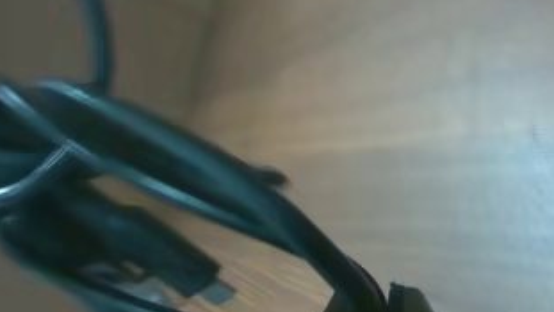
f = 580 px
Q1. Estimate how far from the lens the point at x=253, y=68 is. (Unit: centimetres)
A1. The depth is 83.2 cm.

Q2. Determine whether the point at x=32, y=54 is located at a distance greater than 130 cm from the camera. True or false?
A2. False.

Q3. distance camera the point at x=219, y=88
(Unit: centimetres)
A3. Approximately 92.3 cm.

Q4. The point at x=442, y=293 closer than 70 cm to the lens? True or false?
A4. True.

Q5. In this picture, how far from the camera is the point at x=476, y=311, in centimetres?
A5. Estimated at 39.5 cm.

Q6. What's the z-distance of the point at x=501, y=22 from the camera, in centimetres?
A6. Maybe 42.8 cm.

